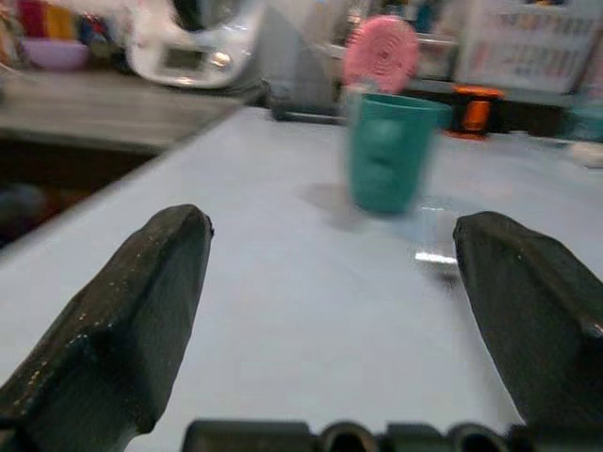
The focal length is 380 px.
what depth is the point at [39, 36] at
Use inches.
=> 40.6in
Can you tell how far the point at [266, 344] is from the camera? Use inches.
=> 7.0in
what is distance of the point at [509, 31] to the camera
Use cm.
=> 68.4cm
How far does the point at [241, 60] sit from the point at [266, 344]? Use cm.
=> 75.9cm
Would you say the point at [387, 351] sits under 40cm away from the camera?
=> yes
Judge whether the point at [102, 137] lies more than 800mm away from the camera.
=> no
